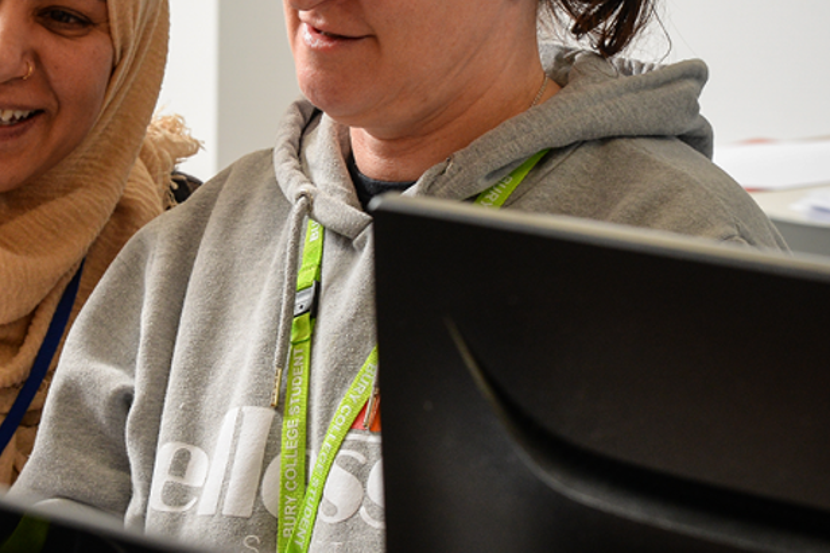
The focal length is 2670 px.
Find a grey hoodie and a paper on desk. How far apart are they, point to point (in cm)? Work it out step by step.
Grey hoodie: at (235, 298), depth ≈ 178.3 cm
Paper on desk: at (798, 162), depth ≈ 269.7 cm
Gap in the image plane ≈ 58.1 cm
Depth gap = 269.7 - 178.3 = 91.4 cm
Total distance = sqrt(gap in the image plane^2 + depth gap^2) = sqrt(58.1^2 + 91.4^2) = 108.3 cm
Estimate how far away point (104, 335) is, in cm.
182.9
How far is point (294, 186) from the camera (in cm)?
178.5
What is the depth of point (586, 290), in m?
1.260
